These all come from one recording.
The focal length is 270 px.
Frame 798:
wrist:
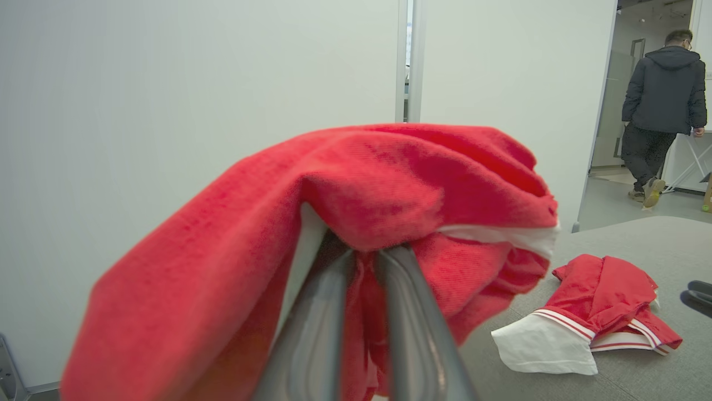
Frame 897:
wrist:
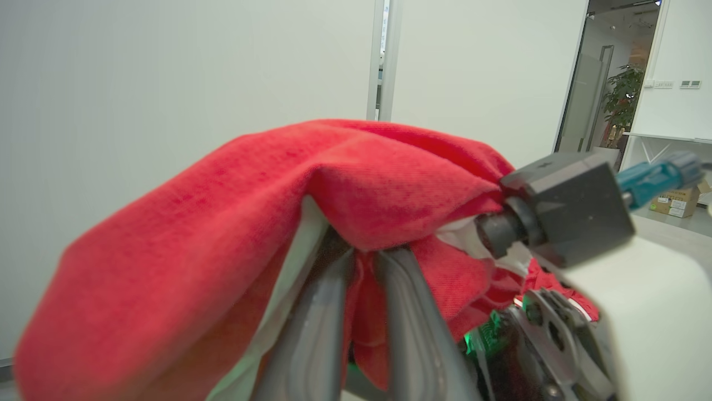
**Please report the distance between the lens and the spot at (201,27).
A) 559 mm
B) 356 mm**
A

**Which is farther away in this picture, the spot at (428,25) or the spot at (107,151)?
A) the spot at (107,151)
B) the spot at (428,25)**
B

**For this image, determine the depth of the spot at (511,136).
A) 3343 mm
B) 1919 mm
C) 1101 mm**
C

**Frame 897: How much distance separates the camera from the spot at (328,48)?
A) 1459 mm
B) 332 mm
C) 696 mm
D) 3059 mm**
C

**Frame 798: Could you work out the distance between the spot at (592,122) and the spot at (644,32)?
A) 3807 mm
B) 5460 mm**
A

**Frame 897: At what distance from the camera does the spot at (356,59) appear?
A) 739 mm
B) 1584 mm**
A

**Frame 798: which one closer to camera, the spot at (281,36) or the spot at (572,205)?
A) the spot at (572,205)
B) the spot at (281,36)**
B

